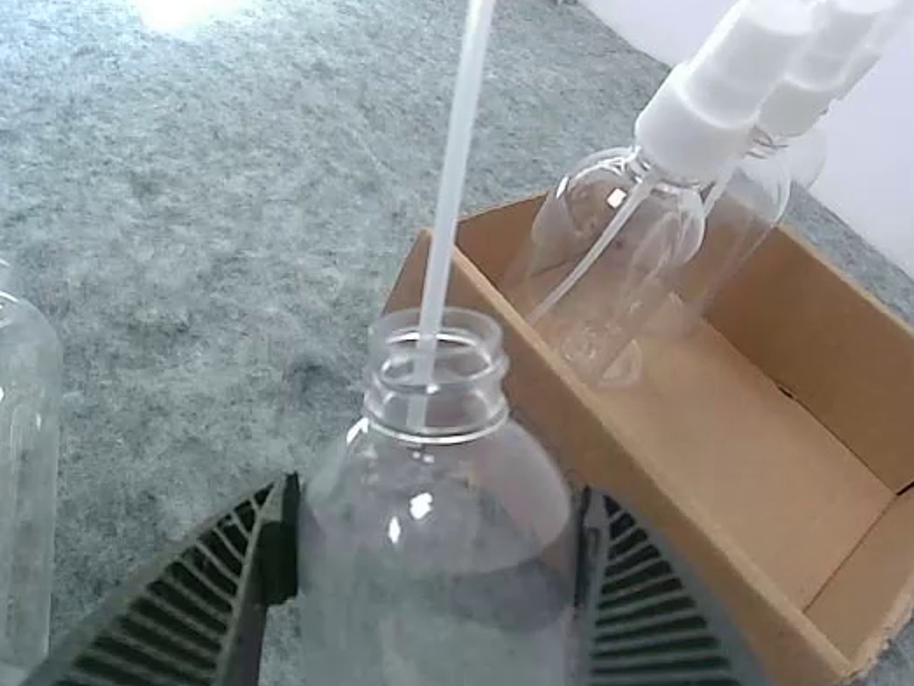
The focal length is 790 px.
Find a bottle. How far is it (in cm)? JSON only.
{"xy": [438, 517], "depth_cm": 11.2}
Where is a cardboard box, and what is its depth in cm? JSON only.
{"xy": [773, 441], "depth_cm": 30.6}
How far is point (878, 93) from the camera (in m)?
0.43
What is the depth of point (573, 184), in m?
0.21
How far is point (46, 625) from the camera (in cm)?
18.4
